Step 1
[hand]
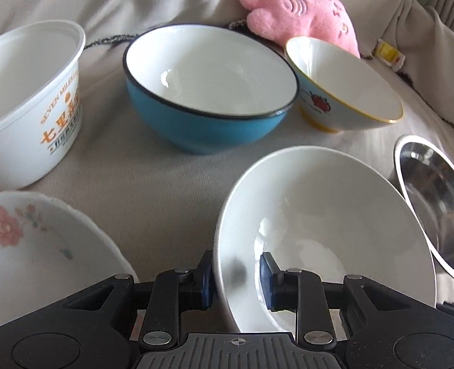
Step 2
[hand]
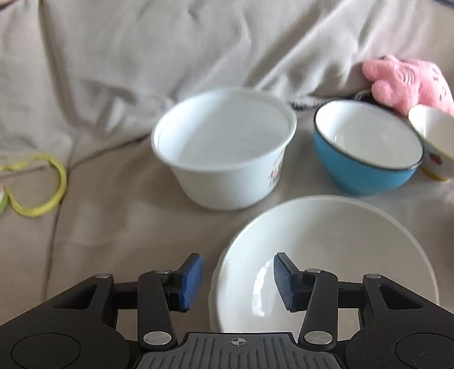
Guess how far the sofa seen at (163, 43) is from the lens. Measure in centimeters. 36.8
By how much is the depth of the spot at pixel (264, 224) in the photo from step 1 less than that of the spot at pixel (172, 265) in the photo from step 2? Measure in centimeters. 9.0
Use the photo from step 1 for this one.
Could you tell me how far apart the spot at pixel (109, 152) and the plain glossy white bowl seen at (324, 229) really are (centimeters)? 17.2
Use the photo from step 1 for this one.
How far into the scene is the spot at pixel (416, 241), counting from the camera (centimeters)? 15.5
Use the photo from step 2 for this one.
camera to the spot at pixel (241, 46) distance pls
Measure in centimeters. 39.8
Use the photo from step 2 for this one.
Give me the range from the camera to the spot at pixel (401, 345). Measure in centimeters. 4.8
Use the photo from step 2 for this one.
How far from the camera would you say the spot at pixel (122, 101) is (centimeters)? 41.3
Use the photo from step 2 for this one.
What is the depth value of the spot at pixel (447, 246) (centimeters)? 23.8
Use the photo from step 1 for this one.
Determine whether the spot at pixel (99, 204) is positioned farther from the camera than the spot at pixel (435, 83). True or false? false
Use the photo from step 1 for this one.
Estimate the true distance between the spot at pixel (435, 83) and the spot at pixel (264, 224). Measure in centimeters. 66.7
